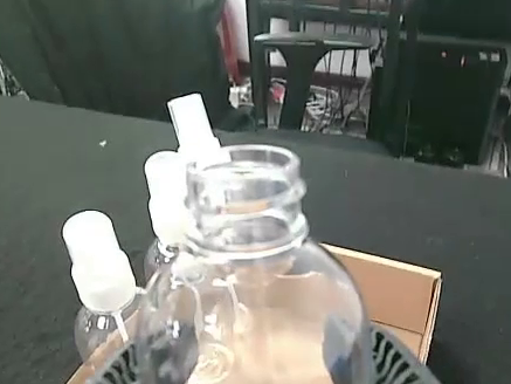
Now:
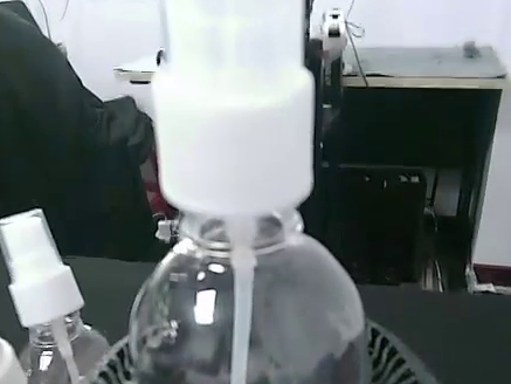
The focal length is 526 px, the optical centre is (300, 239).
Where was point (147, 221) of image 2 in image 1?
[225, 91]
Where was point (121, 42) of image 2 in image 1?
out of view
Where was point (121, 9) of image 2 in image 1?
out of view
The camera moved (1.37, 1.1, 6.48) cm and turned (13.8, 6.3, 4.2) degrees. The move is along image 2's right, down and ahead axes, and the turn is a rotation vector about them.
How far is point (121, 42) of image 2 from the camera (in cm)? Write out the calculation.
Same point in image 1: out of view, so can't triangulate
Estimated depth ≈ 209.0 cm
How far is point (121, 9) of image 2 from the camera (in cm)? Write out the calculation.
Same point in image 1: out of view, so can't triangulate
Estimated depth ≈ 203.7 cm
